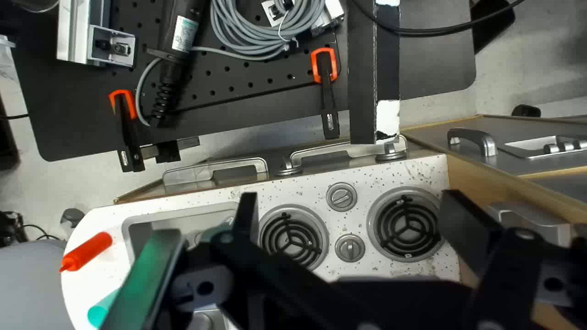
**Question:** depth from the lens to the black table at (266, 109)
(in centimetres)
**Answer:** I'd say 43.9 centimetres.

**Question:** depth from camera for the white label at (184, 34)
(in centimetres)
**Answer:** Around 39.7 centimetres.

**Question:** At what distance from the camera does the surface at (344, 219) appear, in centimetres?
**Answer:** I'd estimate 59.7 centimetres.

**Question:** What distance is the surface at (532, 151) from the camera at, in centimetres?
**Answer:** Around 47.3 centimetres.

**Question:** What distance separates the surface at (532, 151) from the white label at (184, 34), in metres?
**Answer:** Straight line: 0.489 metres.

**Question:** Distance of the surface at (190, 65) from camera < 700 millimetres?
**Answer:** Yep

